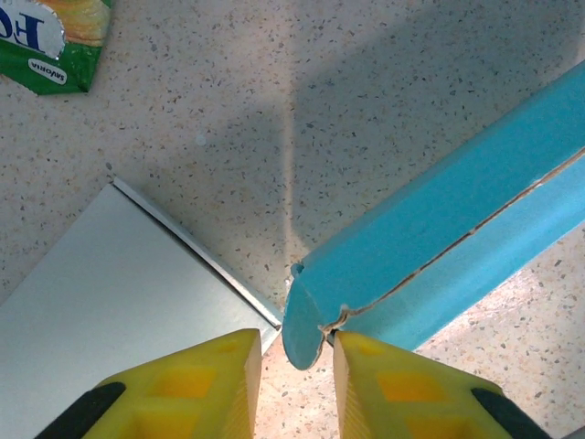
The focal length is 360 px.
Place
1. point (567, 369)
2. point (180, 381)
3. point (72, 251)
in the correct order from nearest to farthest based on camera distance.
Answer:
point (180, 381), point (72, 251), point (567, 369)

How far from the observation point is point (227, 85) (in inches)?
9.31

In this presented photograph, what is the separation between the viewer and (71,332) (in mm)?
201

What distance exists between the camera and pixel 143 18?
0.24m

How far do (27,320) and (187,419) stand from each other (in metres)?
0.20

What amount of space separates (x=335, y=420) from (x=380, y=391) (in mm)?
190

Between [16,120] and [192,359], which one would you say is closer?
[192,359]

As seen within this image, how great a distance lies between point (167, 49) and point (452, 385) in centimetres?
25.3

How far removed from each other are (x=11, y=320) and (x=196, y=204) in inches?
4.83

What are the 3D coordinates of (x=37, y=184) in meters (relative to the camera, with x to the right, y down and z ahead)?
(-0.171, -0.023, 0.236)

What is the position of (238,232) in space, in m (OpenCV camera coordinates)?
(-0.035, 0.009, 0.233)

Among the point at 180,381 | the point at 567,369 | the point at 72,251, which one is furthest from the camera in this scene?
the point at 567,369

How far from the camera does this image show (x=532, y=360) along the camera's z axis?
0.23m

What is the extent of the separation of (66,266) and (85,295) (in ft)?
0.07

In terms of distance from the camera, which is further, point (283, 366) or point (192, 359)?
point (283, 366)

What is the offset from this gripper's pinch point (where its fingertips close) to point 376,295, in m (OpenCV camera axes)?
(0.024, -0.011, 0.013)

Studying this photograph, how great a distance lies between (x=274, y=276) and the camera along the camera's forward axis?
0.759ft

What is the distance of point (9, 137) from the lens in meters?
0.24

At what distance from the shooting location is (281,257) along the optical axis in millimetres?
232

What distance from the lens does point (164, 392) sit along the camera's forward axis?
0.07m

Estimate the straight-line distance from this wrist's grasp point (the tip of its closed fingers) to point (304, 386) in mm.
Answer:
154

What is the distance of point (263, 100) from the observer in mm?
236

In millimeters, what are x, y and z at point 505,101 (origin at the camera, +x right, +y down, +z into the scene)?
(141, -78, 234)

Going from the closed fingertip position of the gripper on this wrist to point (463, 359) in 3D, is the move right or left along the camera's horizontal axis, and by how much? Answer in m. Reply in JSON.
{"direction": "right", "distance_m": 0.109}

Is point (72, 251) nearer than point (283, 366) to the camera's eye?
Yes

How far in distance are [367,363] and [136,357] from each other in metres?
0.17

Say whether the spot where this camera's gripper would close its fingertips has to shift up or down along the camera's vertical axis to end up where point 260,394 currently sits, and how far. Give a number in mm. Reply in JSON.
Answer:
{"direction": "down", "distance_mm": 79}
